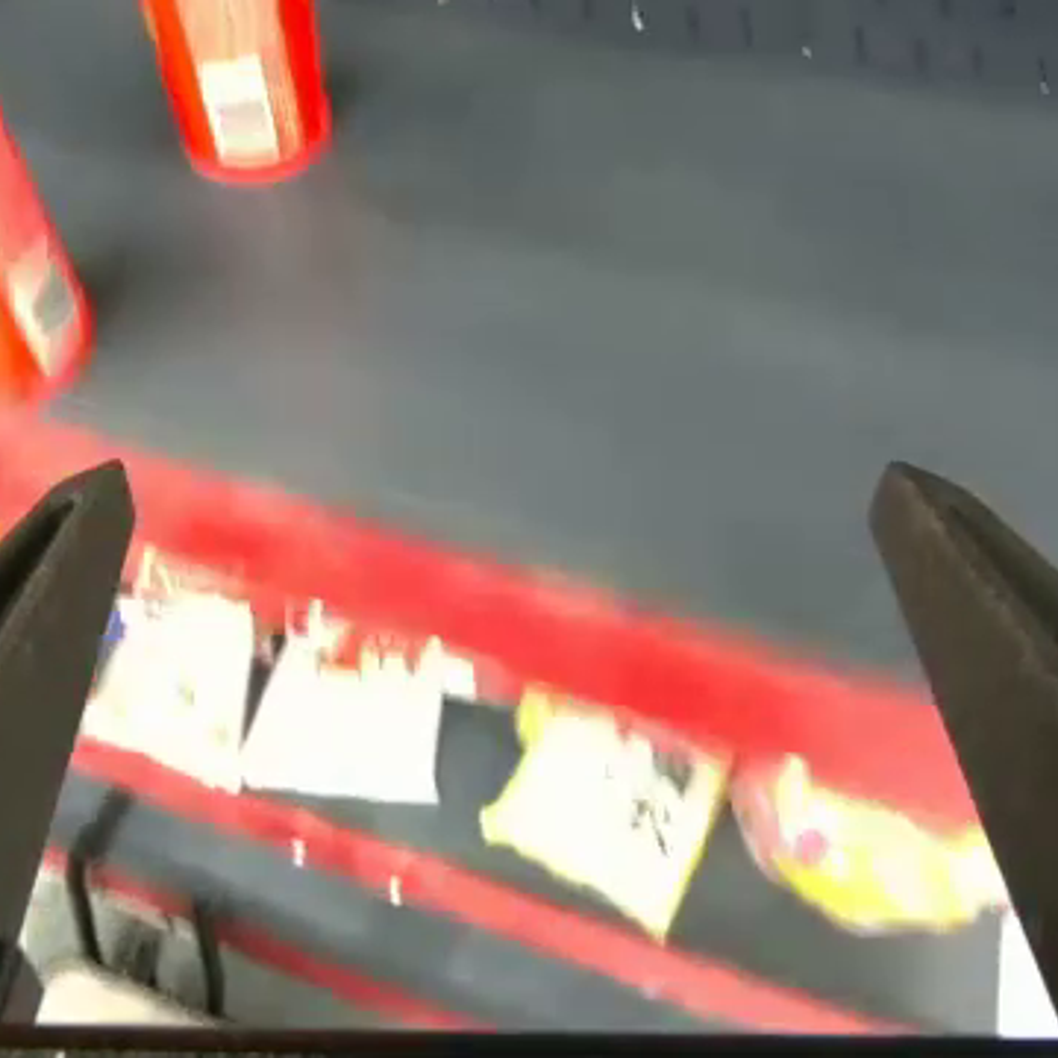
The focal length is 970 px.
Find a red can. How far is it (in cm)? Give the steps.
Location: (239, 45)
Edge pixels: (170, 96), (321, 74)
Apparent size = √((321 - 170)² + (96 - 74)²) = 153 px
True size ≈ 6.2 cm
Distance = focal length × true size / apparent size = 970 × 6.2 / 153 = 39.3 cm
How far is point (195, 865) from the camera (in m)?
1.002
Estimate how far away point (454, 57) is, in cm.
43.4
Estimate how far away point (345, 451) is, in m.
0.311
